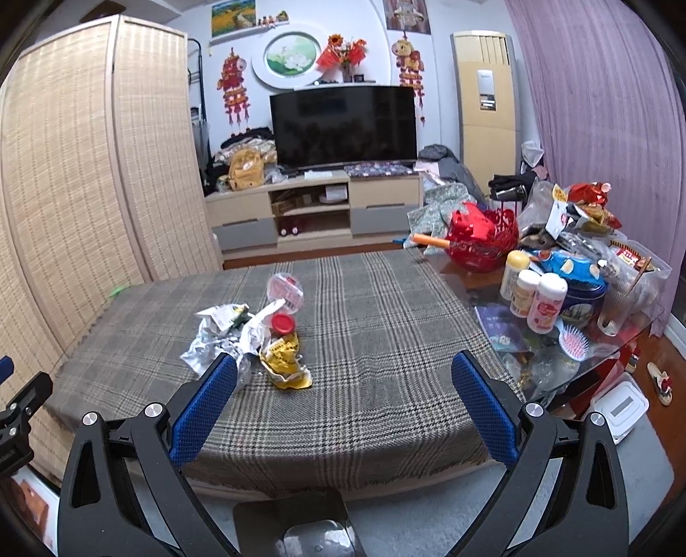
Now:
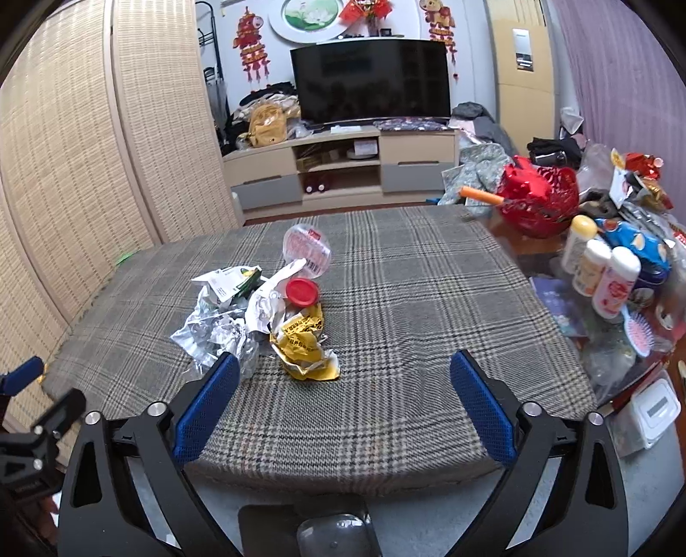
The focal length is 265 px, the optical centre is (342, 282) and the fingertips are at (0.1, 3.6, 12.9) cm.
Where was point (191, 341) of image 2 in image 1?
[196, 361]
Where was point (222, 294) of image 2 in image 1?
[221, 325]
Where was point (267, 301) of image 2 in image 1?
[257, 330]
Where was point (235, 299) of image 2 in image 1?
[231, 329]
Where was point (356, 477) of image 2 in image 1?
[327, 456]
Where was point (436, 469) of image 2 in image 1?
[388, 450]
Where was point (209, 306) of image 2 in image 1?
[209, 335]
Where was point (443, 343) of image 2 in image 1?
[391, 360]
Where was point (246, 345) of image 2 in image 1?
[242, 363]
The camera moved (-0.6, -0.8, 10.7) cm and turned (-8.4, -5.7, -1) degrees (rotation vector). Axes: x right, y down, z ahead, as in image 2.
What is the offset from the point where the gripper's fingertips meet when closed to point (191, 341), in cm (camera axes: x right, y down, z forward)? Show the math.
Same point in image 1: (196, 361)
Lens distortion: too large to triangulate
Depth ~ 28.1 cm
Right of the camera ~ -18.5 cm
Down from the camera ~ 7.3 cm
From the fingertips = (right, down, depth) - fingertips = (-18.5, 7.3, 28.1) - (0.1, 3.6, 12.9) = (-18.6, 3.7, 15.2) cm
Between the fingers? no
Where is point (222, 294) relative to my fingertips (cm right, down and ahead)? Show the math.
Same point in image 1: (221, 325)
Lens distortion: too large to triangulate
Depth ~ 29.7 cm
Right of the camera ~ -14.5 cm
Down from the camera ~ 1.5 cm
From the fingertips = (right, down, depth) - fingertips = (-14.5, 1.5, 29.7) - (0.1, 3.6, 12.9) = (-14.6, -2.1, 16.8) cm
Between the fingers? no
